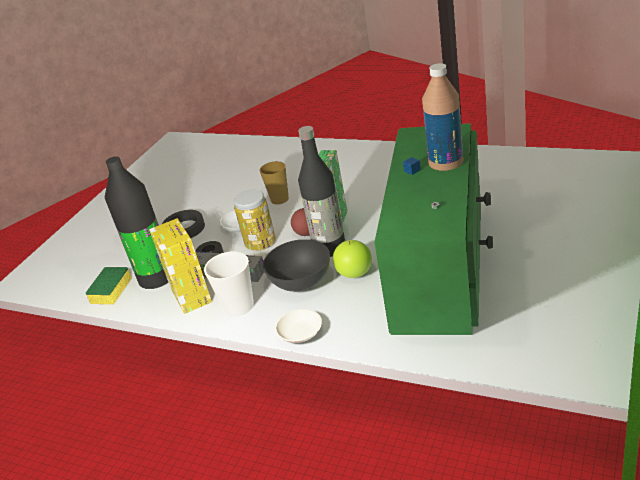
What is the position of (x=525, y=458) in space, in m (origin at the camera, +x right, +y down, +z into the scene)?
(0.625, 0.665, 2.256)

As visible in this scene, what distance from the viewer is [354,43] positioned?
16.762 ft

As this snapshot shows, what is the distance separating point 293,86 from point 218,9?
771 mm

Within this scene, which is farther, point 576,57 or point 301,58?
point 301,58

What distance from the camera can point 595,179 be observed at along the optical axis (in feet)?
5.677

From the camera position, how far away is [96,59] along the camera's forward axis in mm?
4001

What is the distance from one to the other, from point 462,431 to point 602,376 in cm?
119.6

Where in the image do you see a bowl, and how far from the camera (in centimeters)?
(298, 325), 148.2 centimeters

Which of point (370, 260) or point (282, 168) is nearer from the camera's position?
point (370, 260)

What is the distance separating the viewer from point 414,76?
471.6cm

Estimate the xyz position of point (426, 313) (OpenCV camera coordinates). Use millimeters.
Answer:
(197, 136, 1370)

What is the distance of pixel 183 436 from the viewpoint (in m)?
2.566

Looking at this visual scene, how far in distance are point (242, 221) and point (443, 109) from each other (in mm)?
544

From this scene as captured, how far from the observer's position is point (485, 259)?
1.558m

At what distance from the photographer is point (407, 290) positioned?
134.6 centimetres

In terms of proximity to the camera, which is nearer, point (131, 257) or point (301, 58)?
point (131, 257)

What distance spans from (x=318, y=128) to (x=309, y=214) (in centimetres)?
280.2

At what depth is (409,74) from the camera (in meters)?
4.755
